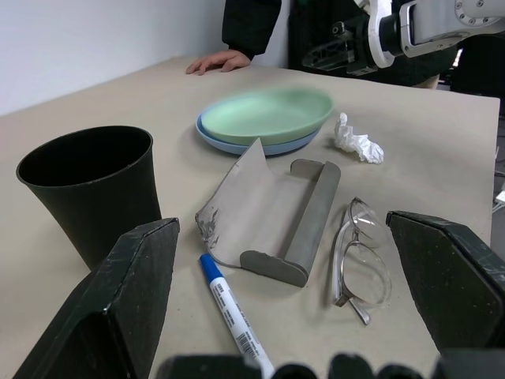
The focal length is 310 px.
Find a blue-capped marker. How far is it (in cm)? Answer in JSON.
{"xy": [249, 347], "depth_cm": 20.7}
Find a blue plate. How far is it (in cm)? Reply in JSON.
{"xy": [230, 148], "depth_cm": 40.5}
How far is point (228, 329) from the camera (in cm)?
22.6
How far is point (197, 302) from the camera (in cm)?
24.5
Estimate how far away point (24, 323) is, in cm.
23.4
